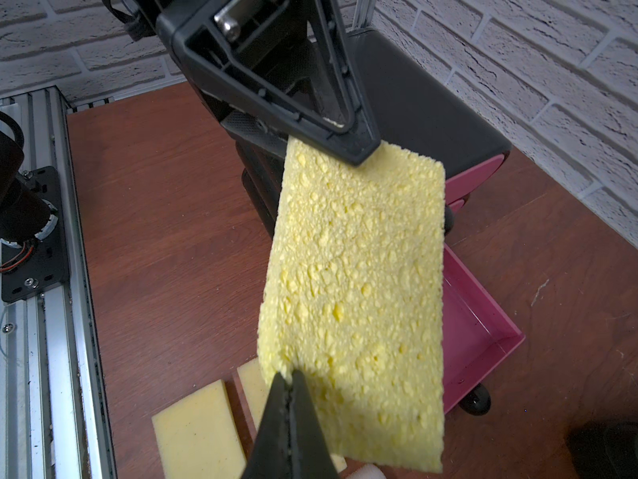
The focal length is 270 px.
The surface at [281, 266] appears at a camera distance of 10.0 centimeters.
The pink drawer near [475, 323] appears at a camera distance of 35.6 centimeters.
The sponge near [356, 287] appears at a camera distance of 10.6 centimeters.
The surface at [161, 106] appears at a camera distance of 45.6 centimeters.
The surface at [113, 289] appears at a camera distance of 30.7 centimeters.
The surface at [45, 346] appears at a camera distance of 27.3 centimeters.
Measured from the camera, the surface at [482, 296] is 34.4 centimeters away.
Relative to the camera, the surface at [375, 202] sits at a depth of 11.9 centimeters.
